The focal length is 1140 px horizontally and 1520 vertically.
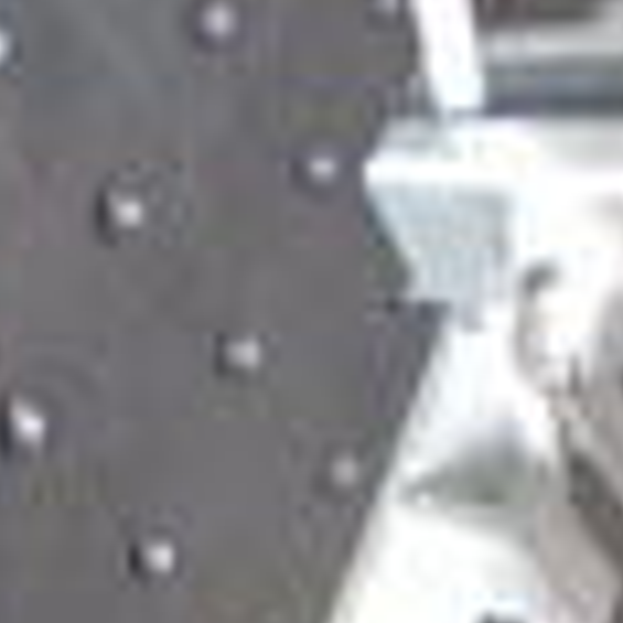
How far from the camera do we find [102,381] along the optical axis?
14.4cm

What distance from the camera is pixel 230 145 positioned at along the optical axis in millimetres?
156

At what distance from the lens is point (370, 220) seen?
17.5 centimetres

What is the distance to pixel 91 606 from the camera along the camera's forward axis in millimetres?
144

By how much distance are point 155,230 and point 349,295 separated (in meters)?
0.036

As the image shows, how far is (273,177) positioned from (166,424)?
3.1cm

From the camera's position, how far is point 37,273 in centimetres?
13.6

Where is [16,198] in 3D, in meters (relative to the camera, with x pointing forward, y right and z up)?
(0.134, -0.036, 0.010)

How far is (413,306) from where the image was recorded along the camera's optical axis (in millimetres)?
183

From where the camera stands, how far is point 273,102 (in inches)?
6.36

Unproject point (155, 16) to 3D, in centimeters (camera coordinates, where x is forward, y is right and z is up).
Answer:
(14.7, -2.0, 2.9)

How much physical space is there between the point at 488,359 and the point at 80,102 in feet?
0.257

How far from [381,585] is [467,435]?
0.080 ft

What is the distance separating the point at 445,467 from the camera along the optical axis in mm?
182

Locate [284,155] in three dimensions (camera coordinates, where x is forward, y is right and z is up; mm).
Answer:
(163, -4, 17)

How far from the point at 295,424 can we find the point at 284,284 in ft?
0.051

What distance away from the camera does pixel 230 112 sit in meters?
0.156

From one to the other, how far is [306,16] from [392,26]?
0.019 m
